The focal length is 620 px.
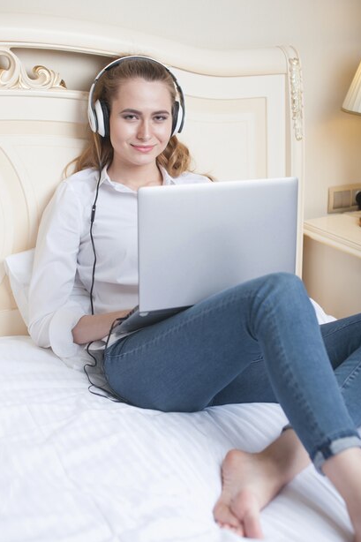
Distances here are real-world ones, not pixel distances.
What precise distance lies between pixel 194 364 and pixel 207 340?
60 millimetres

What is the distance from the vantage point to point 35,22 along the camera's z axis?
1.42 m

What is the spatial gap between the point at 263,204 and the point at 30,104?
2.27ft

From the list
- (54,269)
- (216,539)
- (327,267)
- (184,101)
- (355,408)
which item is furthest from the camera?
(327,267)

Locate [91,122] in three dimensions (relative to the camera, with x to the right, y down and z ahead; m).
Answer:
(-0.21, -0.34, 1.42)

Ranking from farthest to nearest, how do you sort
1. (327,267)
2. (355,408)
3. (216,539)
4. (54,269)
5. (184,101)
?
(327,267)
(184,101)
(54,269)
(355,408)
(216,539)

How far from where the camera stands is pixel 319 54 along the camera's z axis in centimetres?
192

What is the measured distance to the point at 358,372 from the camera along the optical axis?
1104 mm

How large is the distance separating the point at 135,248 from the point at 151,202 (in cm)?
42

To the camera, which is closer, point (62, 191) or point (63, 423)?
point (63, 423)

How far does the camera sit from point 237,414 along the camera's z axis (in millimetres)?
1177

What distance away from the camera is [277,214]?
41.9 inches

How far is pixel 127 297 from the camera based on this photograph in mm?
1368

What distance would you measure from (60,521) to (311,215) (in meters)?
1.45

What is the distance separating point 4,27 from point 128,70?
0.29 metres

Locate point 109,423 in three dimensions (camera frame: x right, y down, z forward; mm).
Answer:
(-129, 274, 1108)

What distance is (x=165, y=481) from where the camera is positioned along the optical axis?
0.96 metres

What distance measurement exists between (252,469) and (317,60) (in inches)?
55.1

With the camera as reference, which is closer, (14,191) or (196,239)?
(196,239)

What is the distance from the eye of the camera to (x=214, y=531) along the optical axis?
87cm

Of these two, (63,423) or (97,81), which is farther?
(97,81)

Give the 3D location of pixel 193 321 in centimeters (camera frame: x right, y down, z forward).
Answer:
(2, 9, 104)

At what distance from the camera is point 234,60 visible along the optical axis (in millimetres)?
1683
